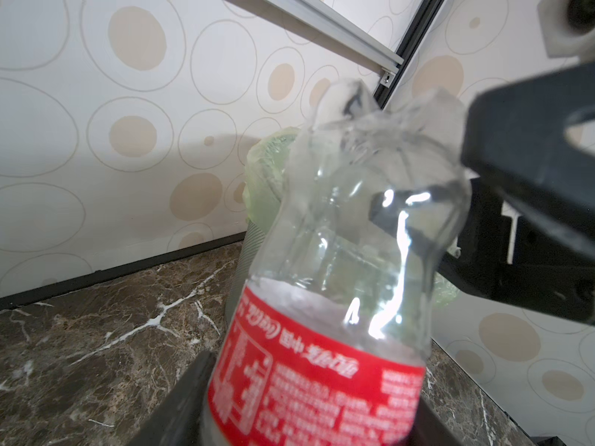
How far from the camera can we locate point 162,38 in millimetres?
288

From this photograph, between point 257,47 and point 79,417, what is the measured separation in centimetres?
49.2

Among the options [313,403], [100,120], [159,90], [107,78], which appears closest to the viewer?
[313,403]

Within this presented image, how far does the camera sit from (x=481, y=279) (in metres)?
0.140

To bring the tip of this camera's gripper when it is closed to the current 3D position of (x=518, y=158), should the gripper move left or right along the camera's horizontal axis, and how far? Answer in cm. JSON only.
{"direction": "right", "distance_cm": 4.5}

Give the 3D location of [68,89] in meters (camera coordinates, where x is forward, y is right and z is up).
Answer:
(0.262, -0.247, 0.134)

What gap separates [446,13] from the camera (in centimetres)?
54.2

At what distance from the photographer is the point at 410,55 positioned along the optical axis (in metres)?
0.583

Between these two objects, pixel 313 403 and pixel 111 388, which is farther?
pixel 111 388

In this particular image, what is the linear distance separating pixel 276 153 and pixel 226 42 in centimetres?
16.4

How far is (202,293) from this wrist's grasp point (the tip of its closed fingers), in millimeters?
391

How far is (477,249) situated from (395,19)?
0.571 meters

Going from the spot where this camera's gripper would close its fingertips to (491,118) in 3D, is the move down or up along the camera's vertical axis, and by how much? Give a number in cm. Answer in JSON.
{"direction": "up", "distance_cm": 7.0}

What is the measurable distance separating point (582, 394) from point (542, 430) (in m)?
0.122

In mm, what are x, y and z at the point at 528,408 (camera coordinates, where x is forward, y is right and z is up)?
(565, 515, -387)

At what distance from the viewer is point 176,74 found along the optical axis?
12.67 inches

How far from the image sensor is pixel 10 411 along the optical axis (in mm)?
253

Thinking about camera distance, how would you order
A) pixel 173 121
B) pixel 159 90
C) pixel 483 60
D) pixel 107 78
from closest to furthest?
pixel 107 78, pixel 159 90, pixel 173 121, pixel 483 60

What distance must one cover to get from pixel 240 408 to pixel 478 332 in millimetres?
732

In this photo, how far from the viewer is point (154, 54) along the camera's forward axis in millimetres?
292

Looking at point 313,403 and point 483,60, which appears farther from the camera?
point 483,60

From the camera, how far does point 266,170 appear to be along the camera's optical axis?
24.7cm

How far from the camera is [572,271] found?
0.338 ft

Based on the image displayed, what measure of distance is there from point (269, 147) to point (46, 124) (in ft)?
0.802

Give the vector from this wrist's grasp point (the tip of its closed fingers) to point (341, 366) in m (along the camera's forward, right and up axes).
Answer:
(-0.038, 0.013, 0.021)

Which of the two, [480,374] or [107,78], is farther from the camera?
[480,374]

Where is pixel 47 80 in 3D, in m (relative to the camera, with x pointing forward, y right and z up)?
(0.247, -0.254, 0.135)
